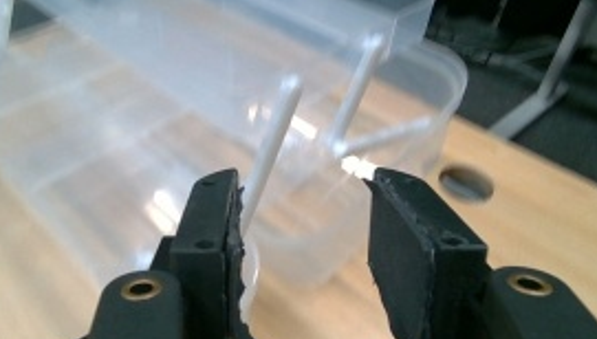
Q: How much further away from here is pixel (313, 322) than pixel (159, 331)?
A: 27.8 centimetres
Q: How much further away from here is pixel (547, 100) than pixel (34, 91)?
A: 132.3 centimetres
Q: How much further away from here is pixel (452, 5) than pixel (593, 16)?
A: 63.5 centimetres
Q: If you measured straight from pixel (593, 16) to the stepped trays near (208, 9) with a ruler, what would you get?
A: 152.6 centimetres
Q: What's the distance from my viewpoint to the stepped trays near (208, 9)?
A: 35.4 centimetres
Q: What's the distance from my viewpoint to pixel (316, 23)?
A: 31.5 centimetres
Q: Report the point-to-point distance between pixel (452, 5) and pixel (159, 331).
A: 230.3 centimetres
